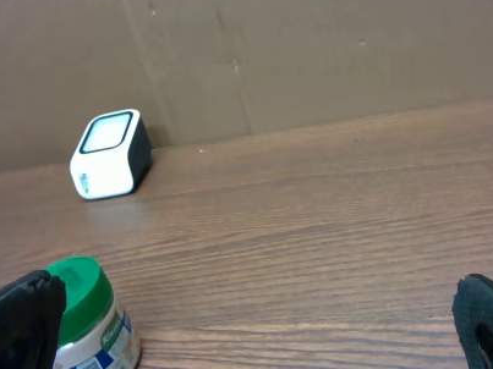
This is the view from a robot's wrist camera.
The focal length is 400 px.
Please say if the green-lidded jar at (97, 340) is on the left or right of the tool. My answer: left.
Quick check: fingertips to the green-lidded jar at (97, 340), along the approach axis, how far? 4 in along the approach axis.
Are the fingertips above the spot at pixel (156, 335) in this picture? Yes.
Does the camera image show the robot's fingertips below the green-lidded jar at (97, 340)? No.
